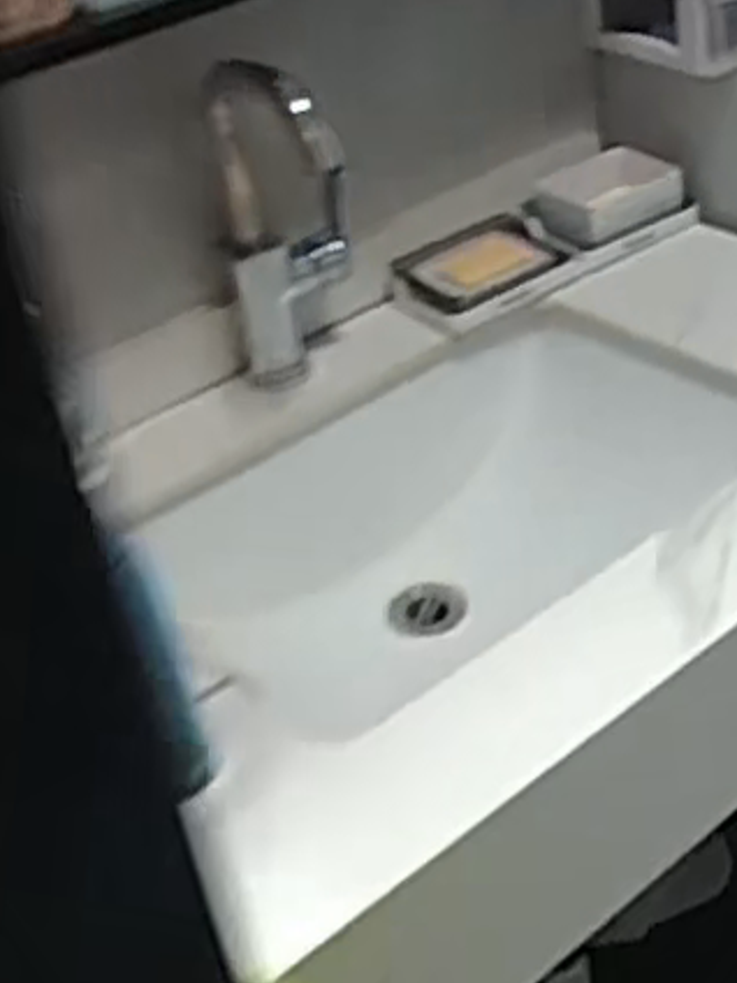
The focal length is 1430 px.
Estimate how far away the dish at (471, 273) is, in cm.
123.5
